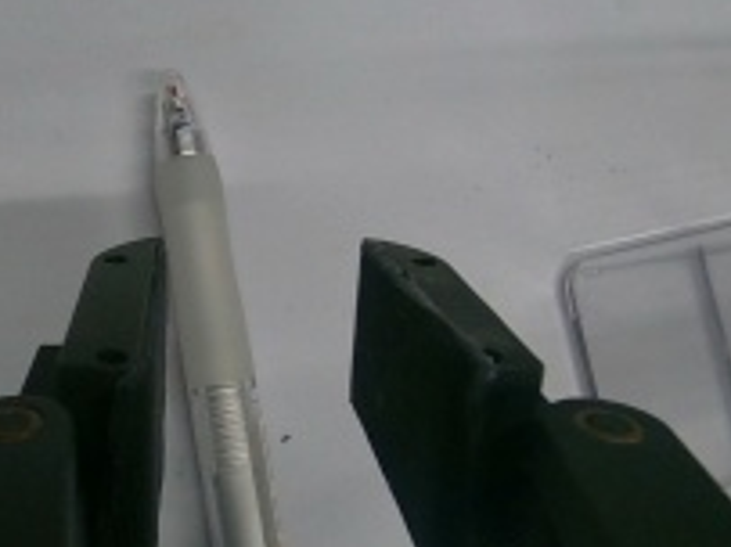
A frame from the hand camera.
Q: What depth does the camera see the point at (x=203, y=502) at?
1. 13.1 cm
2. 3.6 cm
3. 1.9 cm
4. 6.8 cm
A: 1
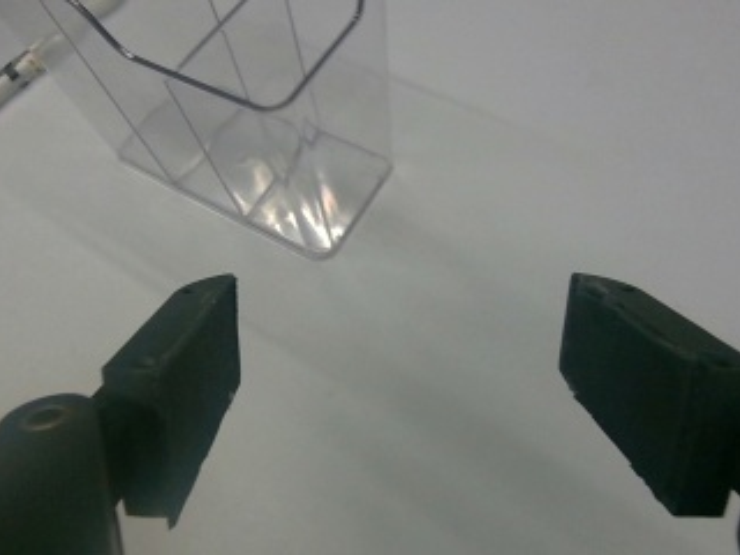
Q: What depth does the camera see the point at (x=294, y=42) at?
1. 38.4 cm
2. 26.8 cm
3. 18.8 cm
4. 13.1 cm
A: 2
